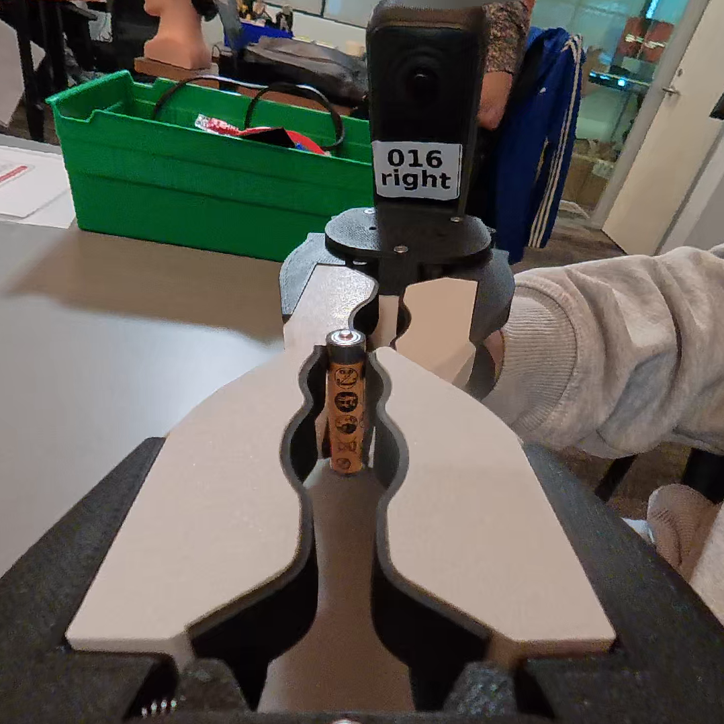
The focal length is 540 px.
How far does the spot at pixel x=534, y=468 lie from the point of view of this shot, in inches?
3

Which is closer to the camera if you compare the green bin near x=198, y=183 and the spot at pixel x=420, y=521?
spot at pixel x=420, y=521

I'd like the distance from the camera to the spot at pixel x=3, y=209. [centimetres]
48

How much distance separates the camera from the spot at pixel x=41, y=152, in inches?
25

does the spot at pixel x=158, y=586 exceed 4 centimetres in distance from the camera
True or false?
true

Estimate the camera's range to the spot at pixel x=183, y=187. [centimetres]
46

